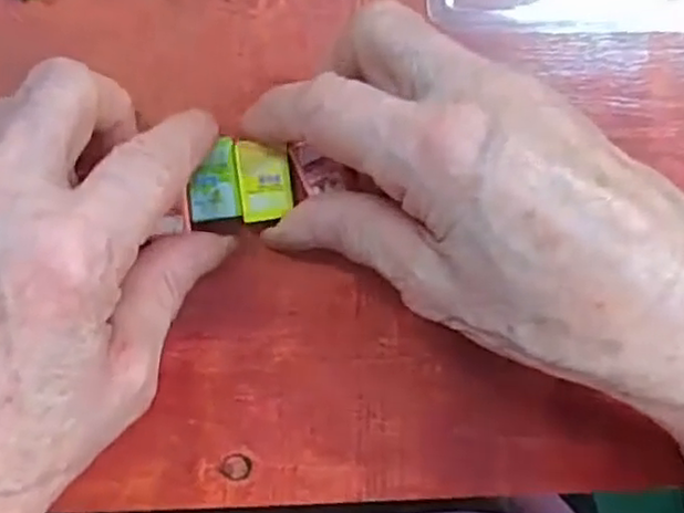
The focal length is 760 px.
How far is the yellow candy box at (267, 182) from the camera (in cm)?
24.0
